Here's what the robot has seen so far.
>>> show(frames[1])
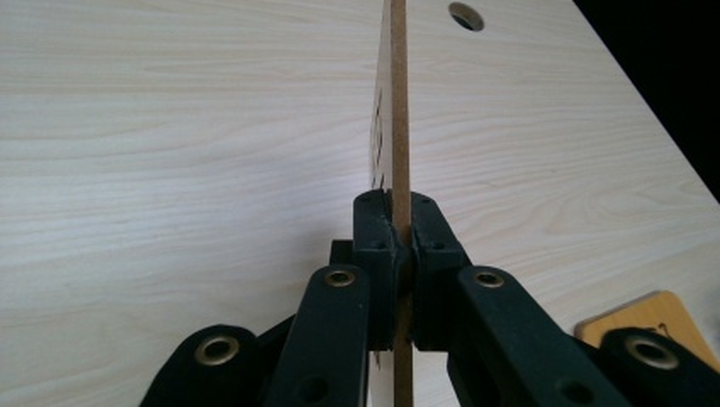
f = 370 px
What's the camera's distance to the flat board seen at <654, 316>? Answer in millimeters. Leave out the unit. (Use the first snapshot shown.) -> 318
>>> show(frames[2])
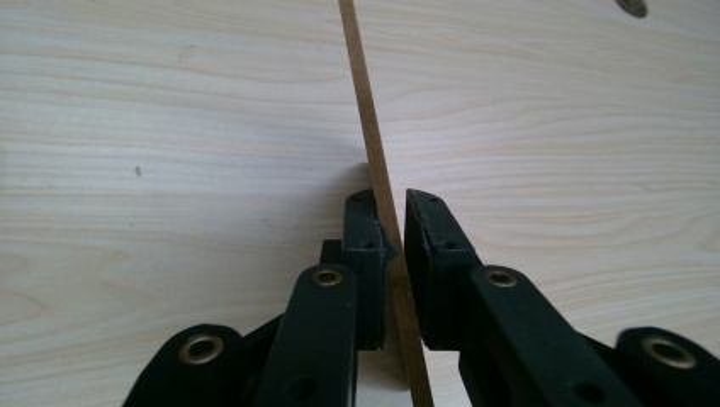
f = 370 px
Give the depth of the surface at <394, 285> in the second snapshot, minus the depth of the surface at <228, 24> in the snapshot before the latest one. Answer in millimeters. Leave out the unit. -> -217
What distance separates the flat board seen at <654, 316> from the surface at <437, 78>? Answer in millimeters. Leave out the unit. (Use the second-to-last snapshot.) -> 292
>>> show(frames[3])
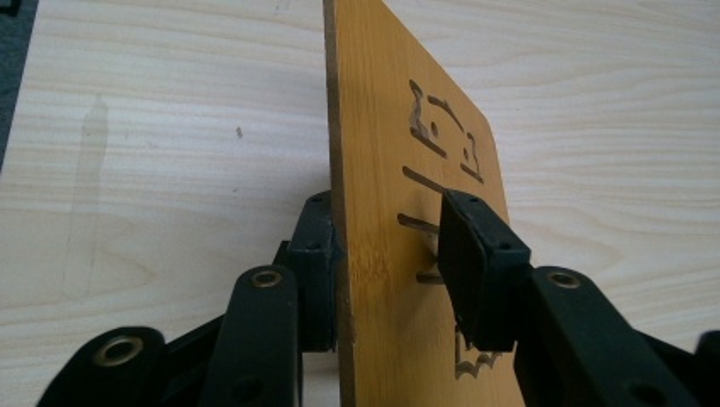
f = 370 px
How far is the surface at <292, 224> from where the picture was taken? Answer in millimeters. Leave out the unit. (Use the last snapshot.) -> 168
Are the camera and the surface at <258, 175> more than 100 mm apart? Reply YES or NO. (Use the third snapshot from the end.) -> YES
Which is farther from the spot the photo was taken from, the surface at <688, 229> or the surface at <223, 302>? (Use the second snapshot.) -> surface at <688, 229>
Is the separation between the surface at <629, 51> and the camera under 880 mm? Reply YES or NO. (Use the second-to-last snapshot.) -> YES
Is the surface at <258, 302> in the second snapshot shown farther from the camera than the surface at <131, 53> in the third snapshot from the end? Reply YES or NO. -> NO
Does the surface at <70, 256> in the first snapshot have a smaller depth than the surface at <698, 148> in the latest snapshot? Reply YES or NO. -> YES
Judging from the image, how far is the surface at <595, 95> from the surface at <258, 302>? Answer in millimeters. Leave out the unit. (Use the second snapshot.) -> 334
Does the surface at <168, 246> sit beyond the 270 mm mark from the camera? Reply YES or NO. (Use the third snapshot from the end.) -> NO
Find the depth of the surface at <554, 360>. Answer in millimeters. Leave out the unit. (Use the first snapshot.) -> 53
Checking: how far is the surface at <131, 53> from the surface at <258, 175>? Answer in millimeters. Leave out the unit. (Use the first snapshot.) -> 129
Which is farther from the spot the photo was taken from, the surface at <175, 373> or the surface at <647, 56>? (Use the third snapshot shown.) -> surface at <647, 56>
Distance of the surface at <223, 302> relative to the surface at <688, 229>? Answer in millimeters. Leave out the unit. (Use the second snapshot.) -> 366
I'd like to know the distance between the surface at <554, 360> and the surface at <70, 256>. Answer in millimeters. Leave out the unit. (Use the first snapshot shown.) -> 230
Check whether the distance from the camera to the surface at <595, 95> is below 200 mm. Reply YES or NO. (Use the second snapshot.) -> NO
